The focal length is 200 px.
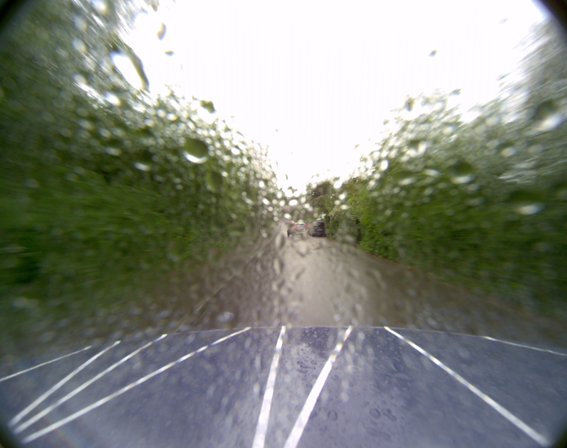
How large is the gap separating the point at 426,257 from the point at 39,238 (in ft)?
26.0

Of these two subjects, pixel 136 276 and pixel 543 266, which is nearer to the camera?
pixel 543 266

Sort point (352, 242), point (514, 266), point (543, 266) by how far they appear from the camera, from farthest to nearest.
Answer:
point (352, 242) → point (514, 266) → point (543, 266)

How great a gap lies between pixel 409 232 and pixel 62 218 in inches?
307

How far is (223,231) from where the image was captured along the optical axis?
33.8 ft

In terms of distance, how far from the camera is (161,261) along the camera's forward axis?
503cm

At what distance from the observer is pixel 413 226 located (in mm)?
6033

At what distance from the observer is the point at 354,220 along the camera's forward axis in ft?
40.5

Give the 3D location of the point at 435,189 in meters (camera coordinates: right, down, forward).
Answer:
(4.58, -1.13, 6.06)

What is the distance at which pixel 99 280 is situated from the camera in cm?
360

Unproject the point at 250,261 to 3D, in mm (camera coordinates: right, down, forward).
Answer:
(-1461, 1507, 8552)

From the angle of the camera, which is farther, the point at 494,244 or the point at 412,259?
the point at 412,259

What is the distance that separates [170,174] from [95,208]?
3.02 metres

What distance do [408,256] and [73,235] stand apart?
7831 millimetres

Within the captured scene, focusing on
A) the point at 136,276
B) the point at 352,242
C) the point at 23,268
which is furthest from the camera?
the point at 352,242

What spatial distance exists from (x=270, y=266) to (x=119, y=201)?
5217 mm

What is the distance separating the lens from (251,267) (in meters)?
8.14

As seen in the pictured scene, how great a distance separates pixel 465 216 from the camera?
4.68 metres

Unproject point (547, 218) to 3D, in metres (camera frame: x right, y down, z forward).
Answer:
(3.78, -0.11, 2.86)

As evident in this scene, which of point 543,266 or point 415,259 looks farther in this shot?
point 415,259

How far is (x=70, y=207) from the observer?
3327 millimetres

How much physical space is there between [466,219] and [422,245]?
1.37 metres

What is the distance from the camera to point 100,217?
3.70 metres
